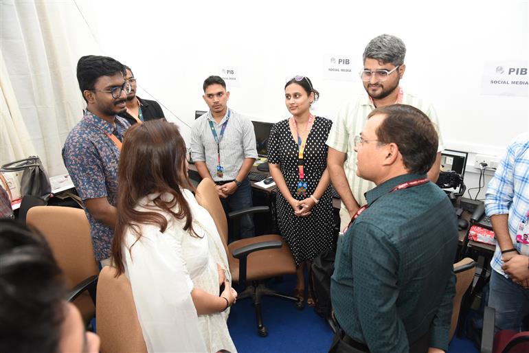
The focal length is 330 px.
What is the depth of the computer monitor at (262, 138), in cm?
344.1
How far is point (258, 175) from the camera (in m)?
3.104
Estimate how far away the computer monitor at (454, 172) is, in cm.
244.9
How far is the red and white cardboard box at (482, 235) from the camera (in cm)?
205.7
